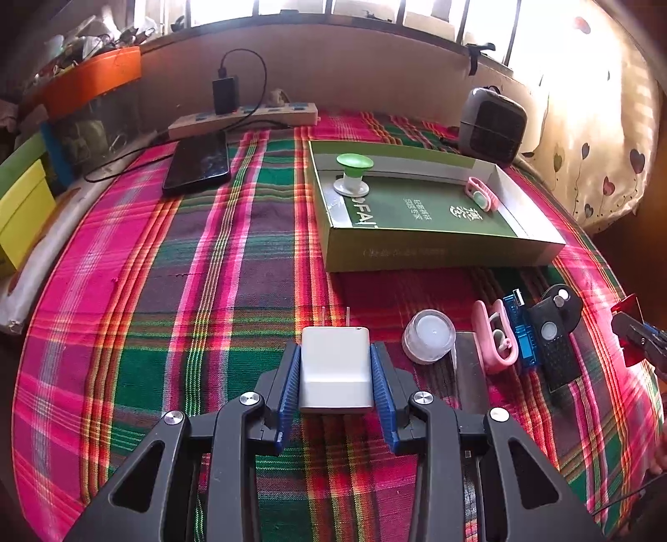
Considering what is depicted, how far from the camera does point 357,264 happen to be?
161 millimetres

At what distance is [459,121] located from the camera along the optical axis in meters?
0.458

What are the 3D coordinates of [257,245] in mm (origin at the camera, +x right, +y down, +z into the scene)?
(-55, -27, 179)

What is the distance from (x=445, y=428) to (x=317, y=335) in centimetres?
7.0

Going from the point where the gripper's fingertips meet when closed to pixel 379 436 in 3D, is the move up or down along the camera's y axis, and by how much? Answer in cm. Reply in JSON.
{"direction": "down", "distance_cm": 4.0}

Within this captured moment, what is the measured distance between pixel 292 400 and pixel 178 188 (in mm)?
232

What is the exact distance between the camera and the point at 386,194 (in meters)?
0.231

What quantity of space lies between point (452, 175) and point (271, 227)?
22.7cm

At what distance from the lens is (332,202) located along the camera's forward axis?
213mm

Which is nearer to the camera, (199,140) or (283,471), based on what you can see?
(283,471)

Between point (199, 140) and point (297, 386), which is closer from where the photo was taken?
point (297, 386)

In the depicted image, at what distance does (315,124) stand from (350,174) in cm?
22.6

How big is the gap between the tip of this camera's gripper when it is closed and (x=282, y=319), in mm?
35

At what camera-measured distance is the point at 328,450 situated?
102mm

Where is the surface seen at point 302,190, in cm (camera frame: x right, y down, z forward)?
(-2.8, -8.6, 22.5)

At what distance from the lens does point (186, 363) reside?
120mm

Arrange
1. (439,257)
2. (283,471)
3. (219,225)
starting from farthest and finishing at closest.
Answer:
(219,225), (439,257), (283,471)

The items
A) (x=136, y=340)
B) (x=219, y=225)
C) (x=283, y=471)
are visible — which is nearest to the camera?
(x=283, y=471)

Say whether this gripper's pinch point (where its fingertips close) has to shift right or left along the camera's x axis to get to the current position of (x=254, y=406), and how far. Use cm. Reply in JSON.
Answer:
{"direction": "left", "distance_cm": 2.5}

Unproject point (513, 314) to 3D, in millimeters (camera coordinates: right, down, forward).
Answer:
(118, 21, 137)

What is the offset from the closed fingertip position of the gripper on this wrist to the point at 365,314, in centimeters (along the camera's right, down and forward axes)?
(1.9, -1.6, 2.0)

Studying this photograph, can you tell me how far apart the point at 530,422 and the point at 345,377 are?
5.10 inches

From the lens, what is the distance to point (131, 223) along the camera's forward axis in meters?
0.187

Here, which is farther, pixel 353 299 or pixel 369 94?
pixel 369 94

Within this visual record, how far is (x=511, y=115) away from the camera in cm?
27.5

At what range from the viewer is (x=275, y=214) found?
0.659 feet

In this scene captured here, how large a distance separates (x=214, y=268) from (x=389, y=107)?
49.8cm
